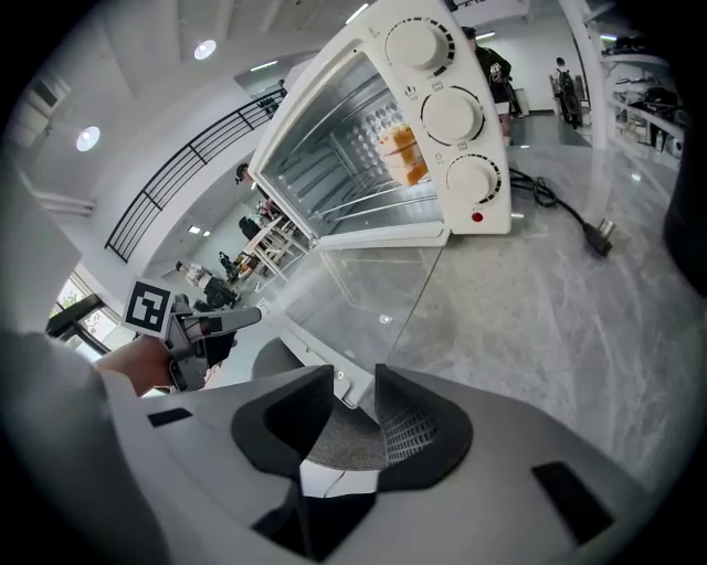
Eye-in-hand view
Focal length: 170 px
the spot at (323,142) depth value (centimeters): 36.9
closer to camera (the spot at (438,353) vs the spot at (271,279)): spot at (438,353)
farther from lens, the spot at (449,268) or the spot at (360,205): spot at (360,205)
